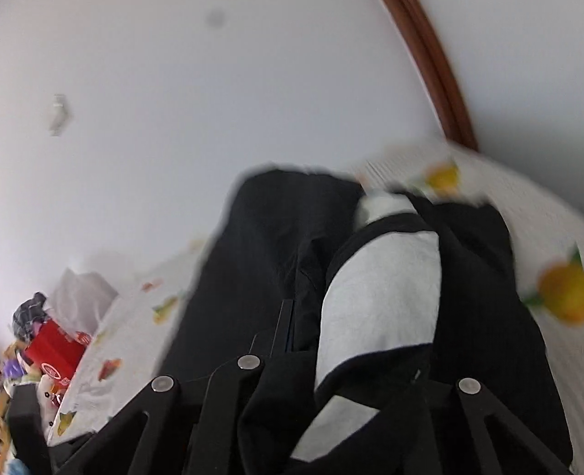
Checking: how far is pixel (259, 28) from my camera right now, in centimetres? 41.6 cm
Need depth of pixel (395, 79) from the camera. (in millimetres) 452 mm
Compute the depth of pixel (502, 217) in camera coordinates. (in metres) 0.198 m
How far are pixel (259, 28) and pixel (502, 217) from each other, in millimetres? 497 mm
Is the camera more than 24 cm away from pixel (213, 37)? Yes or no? Yes
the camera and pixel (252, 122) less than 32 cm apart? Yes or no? No
